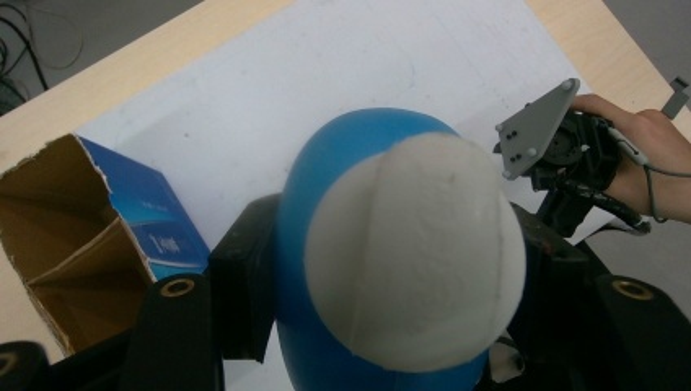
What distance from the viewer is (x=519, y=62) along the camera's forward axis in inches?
19.82

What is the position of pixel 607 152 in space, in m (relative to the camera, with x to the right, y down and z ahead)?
(0.212, -0.036, 0.285)

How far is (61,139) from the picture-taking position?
0.324m

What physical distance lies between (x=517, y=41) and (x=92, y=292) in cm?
62.3

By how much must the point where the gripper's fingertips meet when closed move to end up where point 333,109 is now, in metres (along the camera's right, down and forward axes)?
(-0.027, -0.128, 0.382)

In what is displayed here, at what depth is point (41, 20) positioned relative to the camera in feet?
4.398

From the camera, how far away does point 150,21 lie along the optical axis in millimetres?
1335

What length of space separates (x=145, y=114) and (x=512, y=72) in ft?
1.719

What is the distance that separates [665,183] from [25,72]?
184.7 centimetres

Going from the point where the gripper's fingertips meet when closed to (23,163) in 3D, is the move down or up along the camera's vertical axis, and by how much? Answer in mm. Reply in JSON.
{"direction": "up", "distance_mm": 37}

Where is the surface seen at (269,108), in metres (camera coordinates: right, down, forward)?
(-0.107, -0.123, 0.496)

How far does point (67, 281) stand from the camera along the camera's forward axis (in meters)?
0.345

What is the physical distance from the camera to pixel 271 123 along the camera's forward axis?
19.42 inches

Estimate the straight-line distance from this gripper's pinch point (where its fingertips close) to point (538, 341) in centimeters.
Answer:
5.5

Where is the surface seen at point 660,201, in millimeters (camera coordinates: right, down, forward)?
(244, 4, 272)

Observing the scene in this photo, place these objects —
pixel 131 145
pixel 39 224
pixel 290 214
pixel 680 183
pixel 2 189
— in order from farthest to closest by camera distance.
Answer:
pixel 131 145, pixel 39 224, pixel 2 189, pixel 680 183, pixel 290 214

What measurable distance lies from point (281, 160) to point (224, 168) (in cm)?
7.9

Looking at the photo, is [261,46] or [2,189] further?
[261,46]

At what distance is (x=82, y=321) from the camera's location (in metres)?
0.333

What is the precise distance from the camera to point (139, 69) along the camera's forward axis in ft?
1.678

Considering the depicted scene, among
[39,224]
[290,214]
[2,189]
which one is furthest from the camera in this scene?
[39,224]

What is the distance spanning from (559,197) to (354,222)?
0.319m

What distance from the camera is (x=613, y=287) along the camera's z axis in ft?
0.215

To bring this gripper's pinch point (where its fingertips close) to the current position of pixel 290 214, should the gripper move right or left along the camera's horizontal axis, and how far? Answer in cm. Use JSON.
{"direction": "left", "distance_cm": 2.2}

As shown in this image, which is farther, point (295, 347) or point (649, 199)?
point (649, 199)

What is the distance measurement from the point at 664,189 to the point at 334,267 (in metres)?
0.324

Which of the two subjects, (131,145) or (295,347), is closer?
(295,347)
